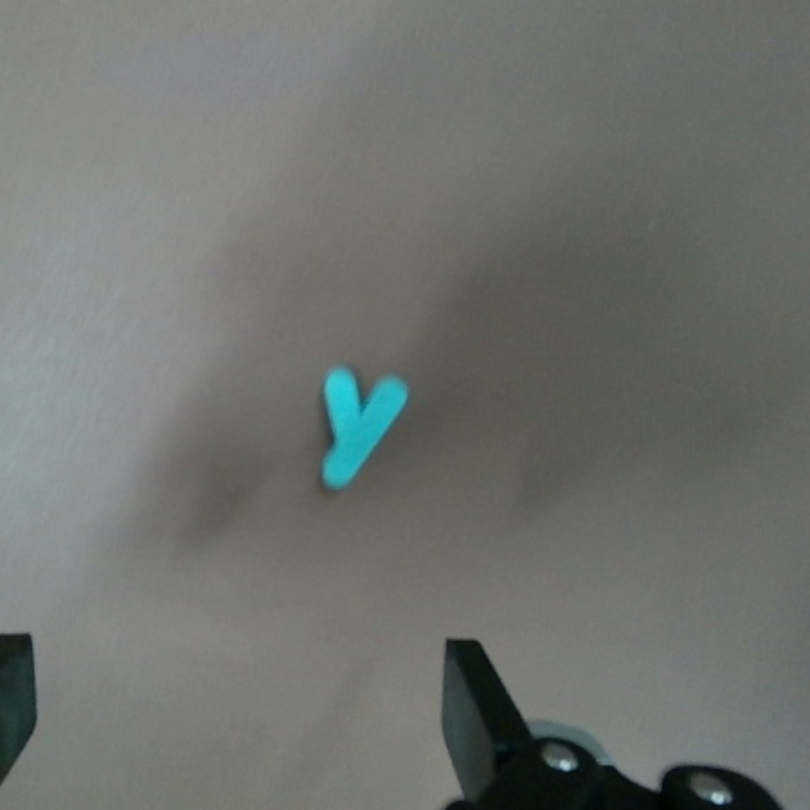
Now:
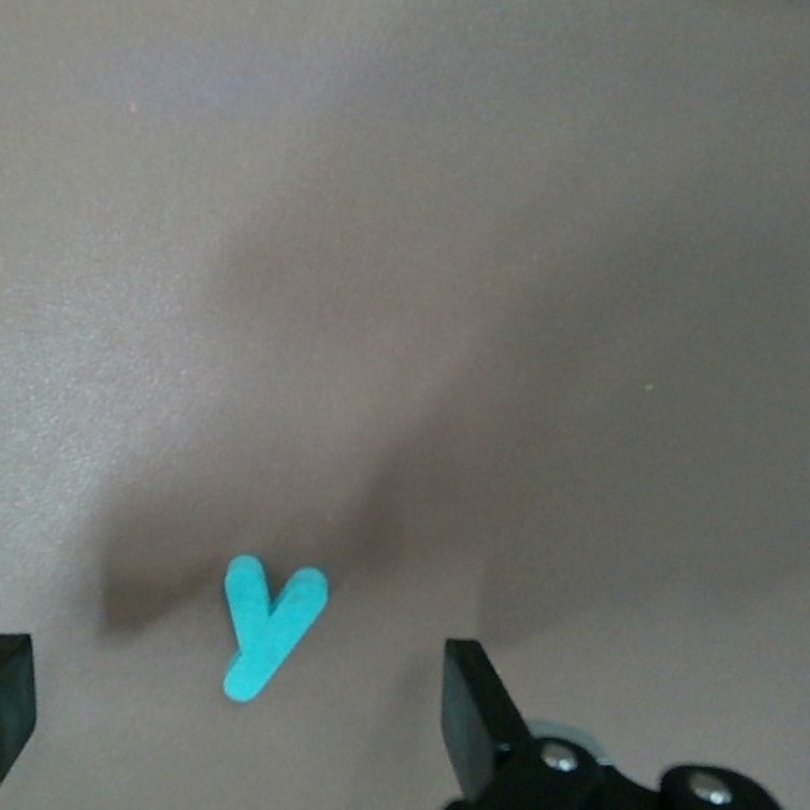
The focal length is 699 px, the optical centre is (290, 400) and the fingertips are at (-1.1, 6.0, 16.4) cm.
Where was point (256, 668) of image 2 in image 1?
[350, 457]
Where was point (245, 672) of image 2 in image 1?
[341, 461]
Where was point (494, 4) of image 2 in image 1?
out of view
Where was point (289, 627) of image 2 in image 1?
[378, 421]
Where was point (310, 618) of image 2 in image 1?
[394, 412]
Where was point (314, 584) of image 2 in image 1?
[396, 385]
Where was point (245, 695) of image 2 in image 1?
[341, 480]
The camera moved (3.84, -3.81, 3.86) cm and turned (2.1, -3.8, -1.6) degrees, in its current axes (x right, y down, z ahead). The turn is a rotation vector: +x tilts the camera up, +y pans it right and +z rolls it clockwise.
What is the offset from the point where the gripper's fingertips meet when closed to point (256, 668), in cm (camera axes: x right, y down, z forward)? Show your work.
Same point in image 1: (350, 457)
Lens distortion: small
With the camera's turn undone = (350, 457) rotated by (-2.1, 3.8, 1.6) degrees = (395, 486)
Parallax in y = 486 - 668 = -182 px
Pixels from centre = 486 - 400 = 86 px
Depth = (focal length * move down - pixels from centre * move ahead) / parallax = (699 * (-3.81) - 86 * 3.86) / (-182) = (-2663.19 - 331.96) / (-182) = -2995.15 / (-182) = 16.5 cm
Right of the camera = (x - centre x) * depth / focal length = (256 - 290) * 16.5 / 699 = -0.8 cm
Down from the camera = (y - centre y) * depth / focal length = (668 - 400) * 16.5 / 699 = 6.3 cm
Offset = (right, down, depth) - fingertips = (-0.8, 6.3, 16.5) - (-1.1, 6.0, 16.4) = (0.3, 0.3, 0.1) cm
Between the fingers? yes
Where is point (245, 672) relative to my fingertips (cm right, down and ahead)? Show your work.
Same point in image 1: (341, 461)
Lens distortion: small
With the camera's turn undone = (341, 461) rotated by (-2.1, 3.8, 1.6) degrees = (386, 490)
Parallax in y = 490 - 672 = -182 px
Pixels from centre = 490 - 400 = 90 px
Depth = (focal length * move down - pixels from centre * move ahead) / parallax = (699 * (-3.81) - 90 * 3.86) / (-182) = (-2663.19 - 347.4) / (-182) = -3010.59 / (-182) = 16.5 cm
Right of the camera = (x - centre x) * depth / focal length = (245 - 290) * 16.5 / 699 = -1.1 cm
Down from the camera = (y - centre y) * depth / focal length = (672 - 400) * 16.5 / 699 = 6.4 cm
Offset = (right, down, depth) - fingertips = (-1.1, 6.4, 16.5) - (-1.1, 6.0, 16.4) = (0.0, 0.4, 0.1) cm
Between the fingers? yes
